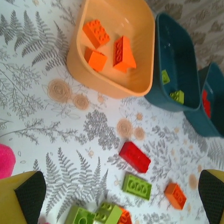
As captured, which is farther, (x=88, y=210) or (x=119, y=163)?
(x=119, y=163)

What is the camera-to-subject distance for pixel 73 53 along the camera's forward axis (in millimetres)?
281

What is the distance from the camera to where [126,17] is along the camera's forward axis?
0.431 meters

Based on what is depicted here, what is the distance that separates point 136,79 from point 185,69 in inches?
8.26

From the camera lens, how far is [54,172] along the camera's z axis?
0.267 m

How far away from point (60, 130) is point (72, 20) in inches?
8.47

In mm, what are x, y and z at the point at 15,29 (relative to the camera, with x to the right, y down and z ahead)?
(-148, -127, 280)

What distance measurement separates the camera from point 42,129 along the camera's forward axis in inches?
10.64

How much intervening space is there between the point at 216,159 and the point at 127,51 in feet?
1.523

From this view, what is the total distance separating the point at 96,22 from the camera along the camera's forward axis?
35.4 centimetres

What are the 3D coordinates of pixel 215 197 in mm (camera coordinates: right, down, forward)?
(45, 37, 77)

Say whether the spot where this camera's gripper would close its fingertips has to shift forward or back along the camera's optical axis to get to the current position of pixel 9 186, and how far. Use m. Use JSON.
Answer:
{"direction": "back", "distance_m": 0.019}

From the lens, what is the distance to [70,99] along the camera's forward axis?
0.310 metres

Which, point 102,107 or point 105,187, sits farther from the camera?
point 102,107

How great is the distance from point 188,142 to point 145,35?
1.008 feet

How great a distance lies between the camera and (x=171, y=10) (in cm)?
57.3

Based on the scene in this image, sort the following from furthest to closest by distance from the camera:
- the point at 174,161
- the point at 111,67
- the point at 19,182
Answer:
the point at 174,161
the point at 111,67
the point at 19,182

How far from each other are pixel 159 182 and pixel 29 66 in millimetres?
341

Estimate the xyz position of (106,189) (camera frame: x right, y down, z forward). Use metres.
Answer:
(-0.010, 0.133, 0.311)

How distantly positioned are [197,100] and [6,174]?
434 mm

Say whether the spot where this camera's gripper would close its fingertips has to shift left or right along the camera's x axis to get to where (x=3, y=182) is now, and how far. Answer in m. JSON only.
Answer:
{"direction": "left", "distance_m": 0.051}

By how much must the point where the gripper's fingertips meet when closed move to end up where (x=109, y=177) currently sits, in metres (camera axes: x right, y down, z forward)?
(-0.010, 0.081, 0.227)

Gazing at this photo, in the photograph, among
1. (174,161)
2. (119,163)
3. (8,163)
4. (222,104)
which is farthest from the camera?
(222,104)

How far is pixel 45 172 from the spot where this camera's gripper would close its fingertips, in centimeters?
20.0

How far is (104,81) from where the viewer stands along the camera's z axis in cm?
28.4

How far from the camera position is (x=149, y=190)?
14.00 inches

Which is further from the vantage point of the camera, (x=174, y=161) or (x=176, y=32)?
(x=176, y=32)
